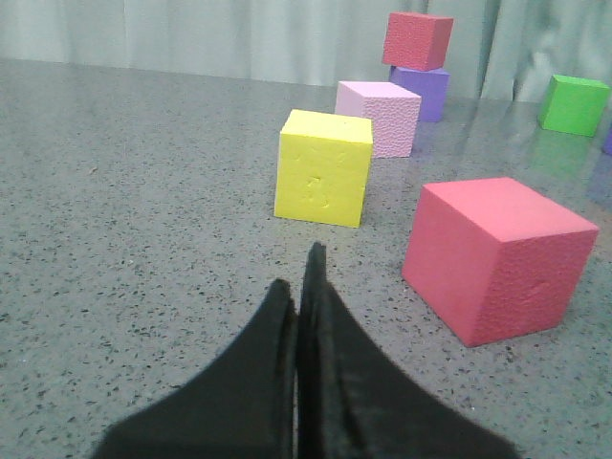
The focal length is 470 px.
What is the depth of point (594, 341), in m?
0.238
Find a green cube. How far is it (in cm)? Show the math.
Location: (573, 104)
Edges: (569, 133), (580, 78)
Apparent size = √((580 - 569)² + (133 - 78)²) = 56 px
Real size ≈ 6.9 cm
Depth = focal length · real size / apparent size = 470 · 6.9 / 56 = 57.9 cm
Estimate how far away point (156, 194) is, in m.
0.342
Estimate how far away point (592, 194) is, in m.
0.424
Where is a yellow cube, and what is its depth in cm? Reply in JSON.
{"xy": [322, 167], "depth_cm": 30.7}
